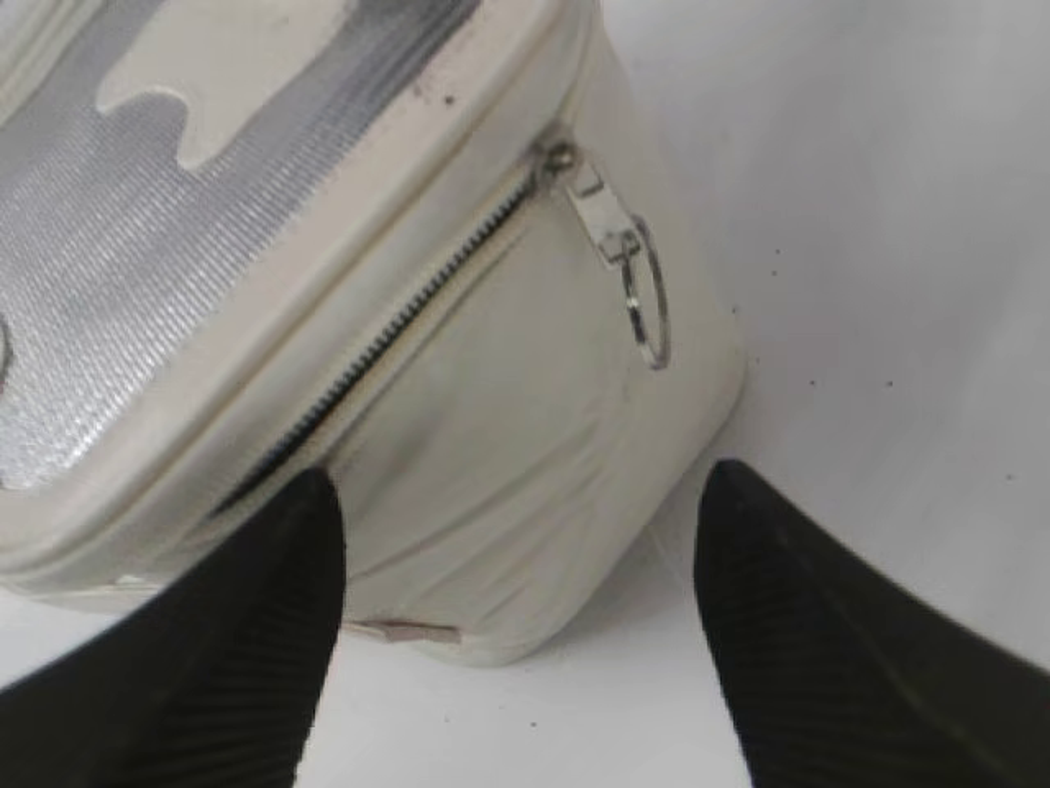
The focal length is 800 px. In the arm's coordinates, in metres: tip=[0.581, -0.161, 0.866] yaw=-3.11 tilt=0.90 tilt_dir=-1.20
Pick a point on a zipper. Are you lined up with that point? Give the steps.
Zipper: at (394, 330)
Where the gripper would land, going straight down: (659, 603)
Offset right in the picture ~ -0.011 m
Offset up in the picture ~ 0.026 m
Picture right, in the arm's axes = (cos(yaw), sin(yaw)) = (cos(-3.11), sin(-3.11)) = (-1.000, -0.032)
Picture up, in the arm's axes = (-sin(yaw), cos(yaw)) = (0.032, -1.000)
Move = offset right * picture right + offset up * picture up = -0.011 * (-1.000, -0.032) + 0.026 * (0.032, -1.000) = (0.012, -0.026) m
Target = tip + move = (0.581, -0.161) + (0.012, -0.026) = (0.593, -0.187) m
Length of the move = sqrt(0.012**2 + (-0.026)**2) = 0.029 m
Lined up (within 0.02 m)? 0.029 >= 0.02, so no
